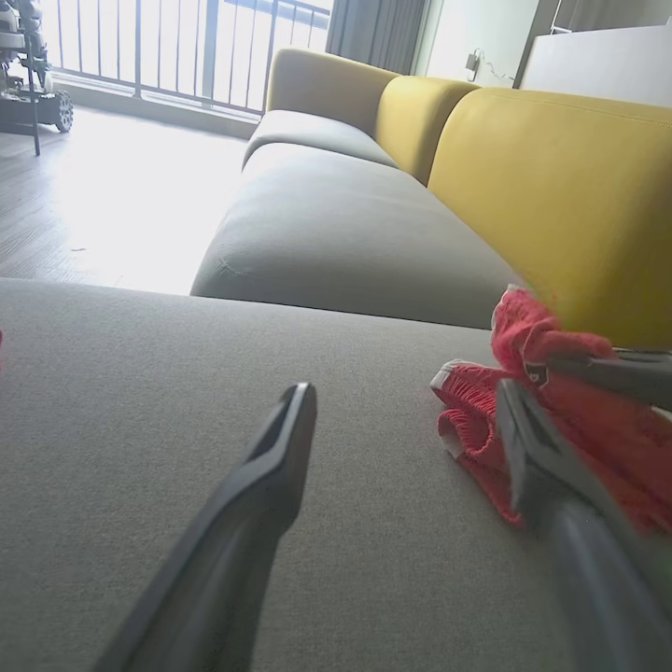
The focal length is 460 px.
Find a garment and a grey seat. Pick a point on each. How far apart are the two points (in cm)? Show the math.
Garment: at (629, 441), depth ≈ 27.3 cm
Grey seat: at (339, 239), depth ≈ 71.5 cm
Difference across the image ≈ 33.4 cm
Depth difference = 71.5 - 27.3 = 44.2 cm
Distance = sqrt(difference across the image^2 + depth difference^2) = sqrt(33.4^2 + 44.2^2) = 55.4 cm
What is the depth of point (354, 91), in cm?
257.5
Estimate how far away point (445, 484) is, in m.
0.288
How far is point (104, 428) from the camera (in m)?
0.263
